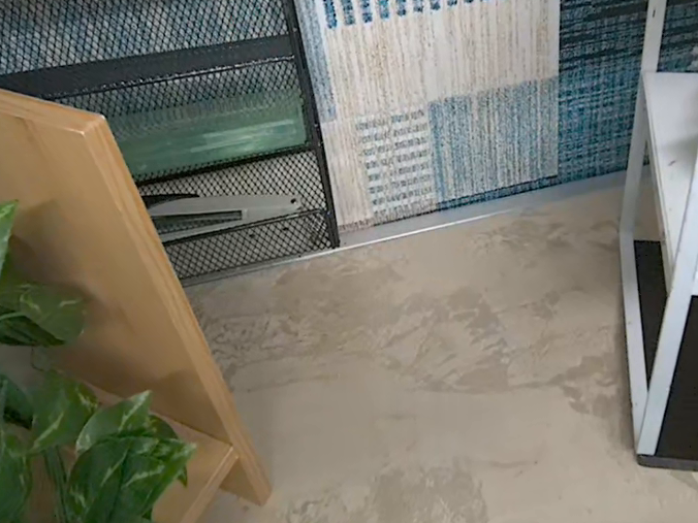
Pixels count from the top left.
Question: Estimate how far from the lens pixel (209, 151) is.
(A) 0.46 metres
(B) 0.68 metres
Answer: (A) 0.46 metres

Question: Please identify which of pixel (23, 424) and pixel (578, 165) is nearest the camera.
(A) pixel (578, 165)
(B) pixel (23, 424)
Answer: (B) pixel (23, 424)

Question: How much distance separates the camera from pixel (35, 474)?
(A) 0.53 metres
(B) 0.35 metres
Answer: (B) 0.35 metres

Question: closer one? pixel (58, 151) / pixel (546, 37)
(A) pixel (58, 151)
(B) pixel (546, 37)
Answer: (A) pixel (58, 151)

